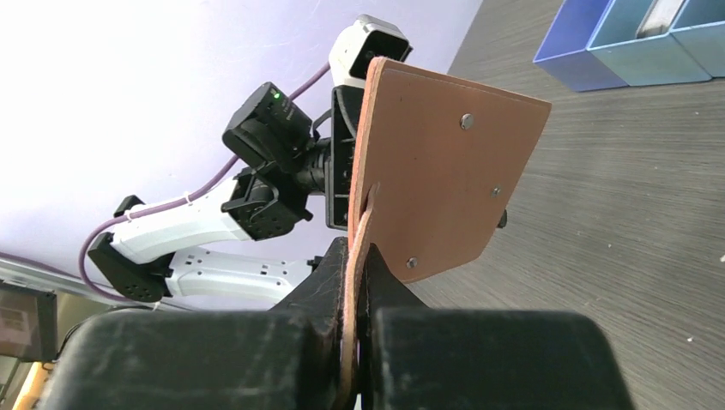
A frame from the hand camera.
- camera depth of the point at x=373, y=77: 114 mm
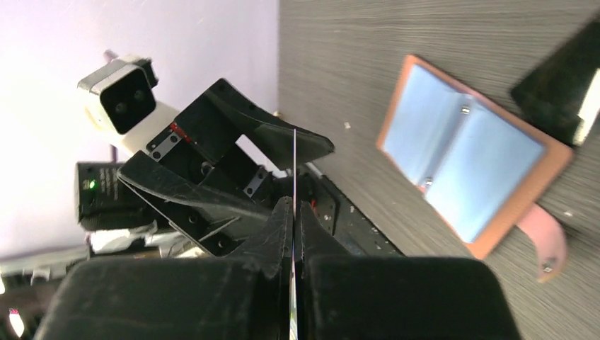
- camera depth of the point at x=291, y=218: 121 mm
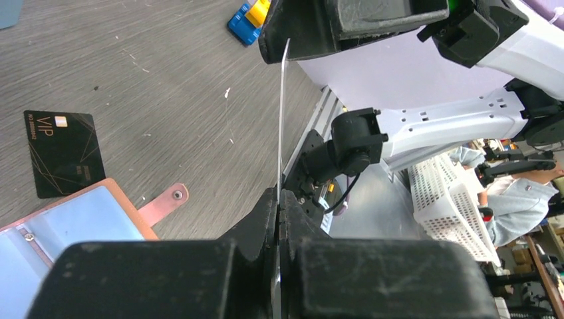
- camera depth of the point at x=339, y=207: 545 mm
